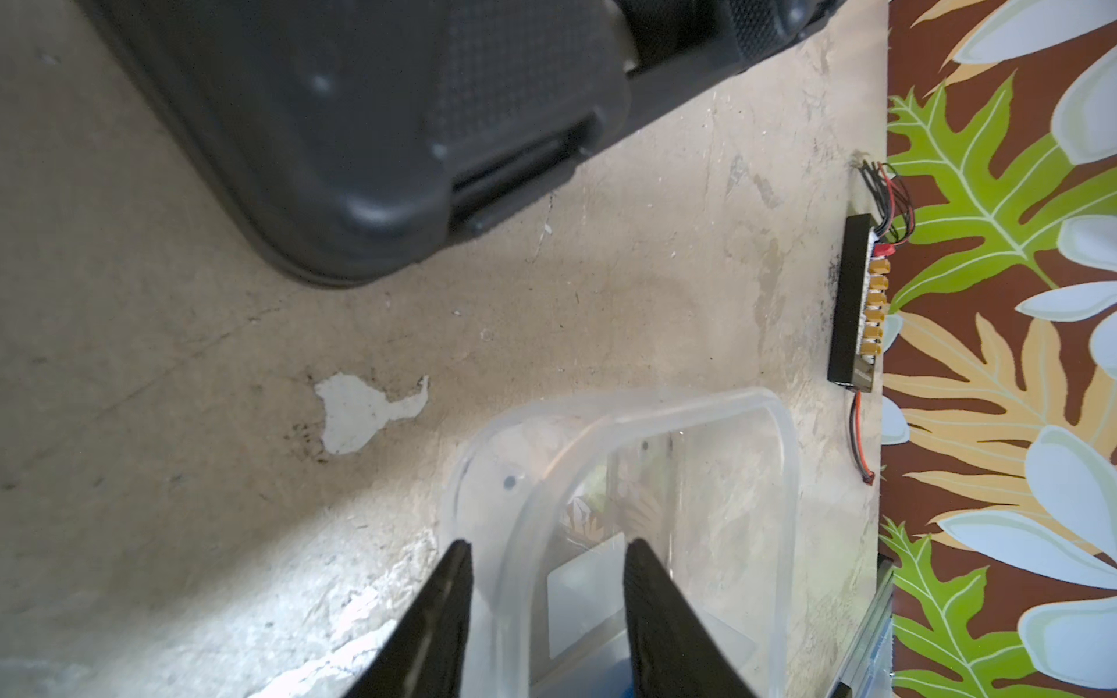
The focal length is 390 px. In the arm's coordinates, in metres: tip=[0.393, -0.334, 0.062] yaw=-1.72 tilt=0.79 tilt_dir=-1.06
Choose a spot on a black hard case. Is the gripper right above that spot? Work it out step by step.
Black hard case: pixel (301, 121)
Spot straight below the gripper: (468, 501)
Offset right in the picture ≈ -0.054 m
Offset up in the picture ≈ 0.076 m
Picture right, in the arm's axes = (cos(yaw), sin(yaw)) = (cos(-1.72), sin(-1.72)) = (-0.149, -0.989)
Picture up, in the arm's axes = (-sin(yaw), cos(yaw)) = (0.989, -0.149)
Move = offset right × picture right + offset up × picture up = -0.054 × (-0.149, -0.989) + 0.076 × (0.989, -0.149) = (0.083, 0.042) m
New position = tip + move = (0.393, -0.334) + (0.083, 0.042) = (0.476, -0.292) m
Length of the move = √(0.083² + 0.042²) = 0.093 m
Lined up (within 0.02 m)? 0.093 ≥ 0.02, so no
